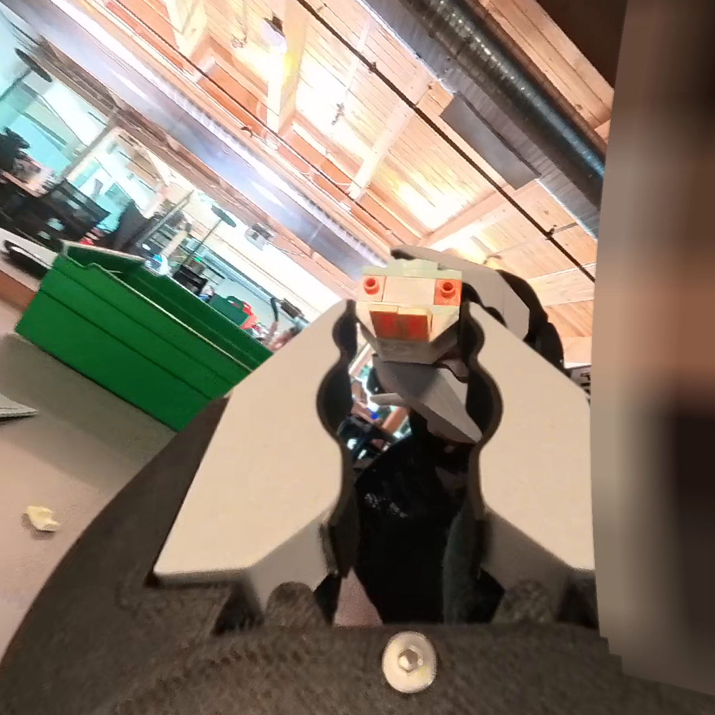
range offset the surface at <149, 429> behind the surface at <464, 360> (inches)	13.5
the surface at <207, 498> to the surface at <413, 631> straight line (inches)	1.6
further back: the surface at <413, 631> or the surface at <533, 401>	surface at <533, 401>
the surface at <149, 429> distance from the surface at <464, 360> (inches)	16.4
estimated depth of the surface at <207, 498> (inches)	3.0
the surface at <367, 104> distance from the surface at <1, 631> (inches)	208.2
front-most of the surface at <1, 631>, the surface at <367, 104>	surface at <1, 631>
